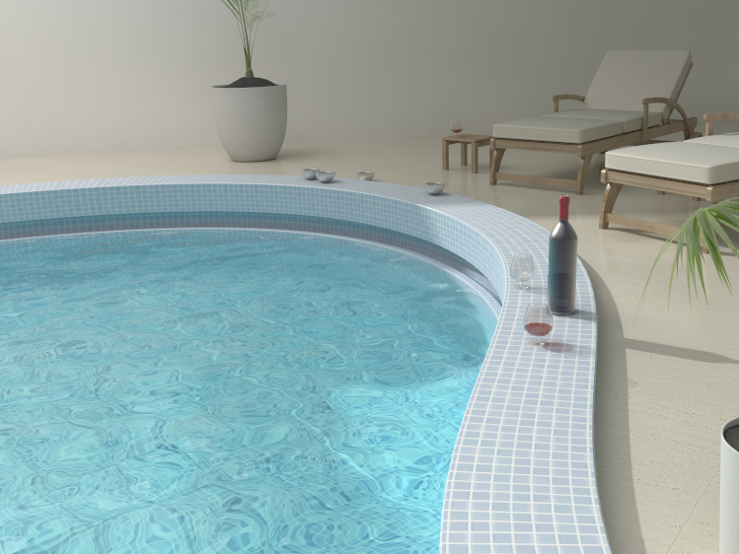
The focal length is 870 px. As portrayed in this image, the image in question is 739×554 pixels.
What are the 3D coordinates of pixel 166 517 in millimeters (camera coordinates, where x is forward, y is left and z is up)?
(2610, 601, -712)

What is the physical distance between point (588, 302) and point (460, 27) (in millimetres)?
6019

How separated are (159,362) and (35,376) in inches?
20.0

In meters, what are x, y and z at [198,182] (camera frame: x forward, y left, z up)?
(6.24, 1.21, 0.67)

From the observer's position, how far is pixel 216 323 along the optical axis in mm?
4297

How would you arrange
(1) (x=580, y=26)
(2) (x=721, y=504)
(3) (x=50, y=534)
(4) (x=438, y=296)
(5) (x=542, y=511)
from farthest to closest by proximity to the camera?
(1) (x=580, y=26) → (4) (x=438, y=296) → (3) (x=50, y=534) → (5) (x=542, y=511) → (2) (x=721, y=504)

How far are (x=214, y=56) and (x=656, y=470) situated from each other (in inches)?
279

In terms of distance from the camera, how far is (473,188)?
241 inches

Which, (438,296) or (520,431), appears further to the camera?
(438,296)

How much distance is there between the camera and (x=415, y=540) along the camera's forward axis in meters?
2.44

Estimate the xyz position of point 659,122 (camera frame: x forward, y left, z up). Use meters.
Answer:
(6.52, -2.18, 1.16)

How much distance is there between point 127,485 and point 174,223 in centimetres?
385

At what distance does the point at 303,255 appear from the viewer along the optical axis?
5.51 meters

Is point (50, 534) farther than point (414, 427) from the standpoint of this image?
No

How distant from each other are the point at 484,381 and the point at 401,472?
43 cm

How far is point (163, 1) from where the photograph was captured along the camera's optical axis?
8215 millimetres

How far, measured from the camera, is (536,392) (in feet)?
8.34

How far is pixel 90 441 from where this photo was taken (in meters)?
3.12

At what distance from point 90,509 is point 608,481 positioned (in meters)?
1.54

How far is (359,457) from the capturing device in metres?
2.91

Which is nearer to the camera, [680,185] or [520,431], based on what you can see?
[520,431]

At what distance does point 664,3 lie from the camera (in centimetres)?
906

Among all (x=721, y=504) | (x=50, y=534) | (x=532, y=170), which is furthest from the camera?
(x=532, y=170)
